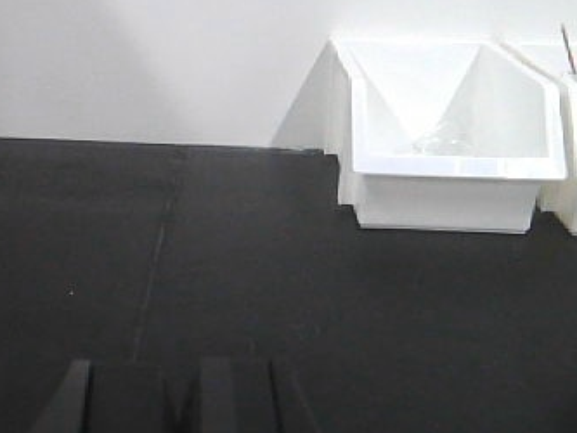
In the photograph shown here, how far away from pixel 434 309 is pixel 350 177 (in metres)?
0.164

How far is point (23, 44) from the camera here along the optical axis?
0.832m

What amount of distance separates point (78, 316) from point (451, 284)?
25.3 centimetres

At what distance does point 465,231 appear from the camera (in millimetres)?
695

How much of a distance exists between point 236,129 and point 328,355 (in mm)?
414

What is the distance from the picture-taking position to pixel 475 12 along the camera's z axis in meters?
0.845

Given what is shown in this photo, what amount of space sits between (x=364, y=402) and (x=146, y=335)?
0.136 meters

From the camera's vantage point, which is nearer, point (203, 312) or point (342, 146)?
point (203, 312)

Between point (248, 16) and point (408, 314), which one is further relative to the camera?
point (248, 16)

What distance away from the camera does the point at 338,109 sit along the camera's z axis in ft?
2.575

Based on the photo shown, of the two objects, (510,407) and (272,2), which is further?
(272,2)

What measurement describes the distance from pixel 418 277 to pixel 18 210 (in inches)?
12.64

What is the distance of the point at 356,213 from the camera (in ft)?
2.298

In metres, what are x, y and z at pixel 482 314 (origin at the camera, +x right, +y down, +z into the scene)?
(0.122, 0.063, 0.570)

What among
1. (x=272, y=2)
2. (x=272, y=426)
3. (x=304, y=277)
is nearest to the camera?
(x=272, y=426)

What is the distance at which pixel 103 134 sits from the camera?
871 mm

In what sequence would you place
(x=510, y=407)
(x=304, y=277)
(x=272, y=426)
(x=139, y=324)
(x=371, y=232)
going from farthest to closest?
(x=371, y=232) → (x=304, y=277) → (x=139, y=324) → (x=510, y=407) → (x=272, y=426)

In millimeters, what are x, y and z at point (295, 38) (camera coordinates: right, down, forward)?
(6, -174, 844)

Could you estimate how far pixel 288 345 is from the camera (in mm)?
513

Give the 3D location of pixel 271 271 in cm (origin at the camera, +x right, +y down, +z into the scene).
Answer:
(-1.2, 3.9, 60.7)

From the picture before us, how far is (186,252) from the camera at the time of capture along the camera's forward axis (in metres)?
0.626

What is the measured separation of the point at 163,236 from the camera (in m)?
0.651

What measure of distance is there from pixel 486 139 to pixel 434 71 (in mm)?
103
